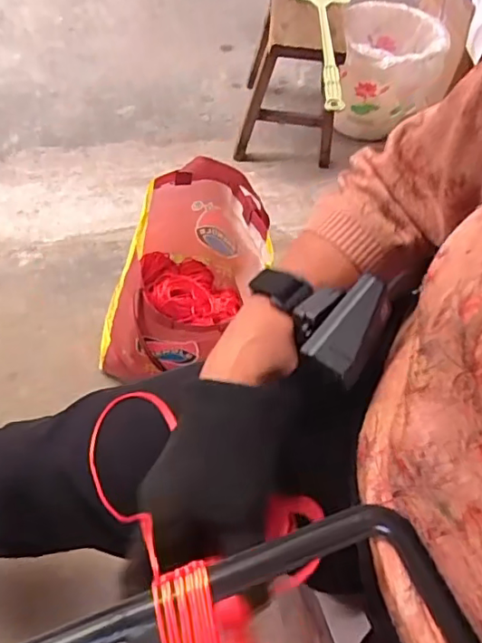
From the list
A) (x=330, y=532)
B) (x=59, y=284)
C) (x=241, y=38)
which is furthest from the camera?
(x=241, y=38)

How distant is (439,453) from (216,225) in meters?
0.611

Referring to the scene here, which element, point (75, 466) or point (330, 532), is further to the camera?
point (75, 466)

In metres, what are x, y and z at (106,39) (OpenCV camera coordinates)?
(-0.360, -0.757, 1.401)

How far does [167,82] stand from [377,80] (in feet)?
1.653

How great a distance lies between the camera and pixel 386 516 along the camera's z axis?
310 millimetres

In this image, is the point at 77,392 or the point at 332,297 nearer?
the point at 332,297

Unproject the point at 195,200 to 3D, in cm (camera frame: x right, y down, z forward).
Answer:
(-6.7, -17.7, 78.8)

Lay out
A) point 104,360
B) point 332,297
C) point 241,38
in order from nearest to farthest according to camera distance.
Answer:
1. point 332,297
2. point 104,360
3. point 241,38

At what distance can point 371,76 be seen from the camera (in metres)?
1.099

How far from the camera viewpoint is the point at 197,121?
125.5cm

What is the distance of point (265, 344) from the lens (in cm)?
34.4

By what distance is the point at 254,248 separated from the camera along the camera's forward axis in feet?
2.500

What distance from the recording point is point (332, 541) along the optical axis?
300mm

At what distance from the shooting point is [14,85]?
51.23 inches

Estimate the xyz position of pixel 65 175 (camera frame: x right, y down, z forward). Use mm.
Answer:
(-383, -320, 1152)

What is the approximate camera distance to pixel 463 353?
10.01 inches

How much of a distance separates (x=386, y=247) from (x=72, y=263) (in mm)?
759

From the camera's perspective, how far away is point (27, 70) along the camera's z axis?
1.332 metres

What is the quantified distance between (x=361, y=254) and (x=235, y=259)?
490 mm

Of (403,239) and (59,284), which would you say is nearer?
(403,239)

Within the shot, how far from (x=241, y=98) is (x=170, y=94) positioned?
171 mm

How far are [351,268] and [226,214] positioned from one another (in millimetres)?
447
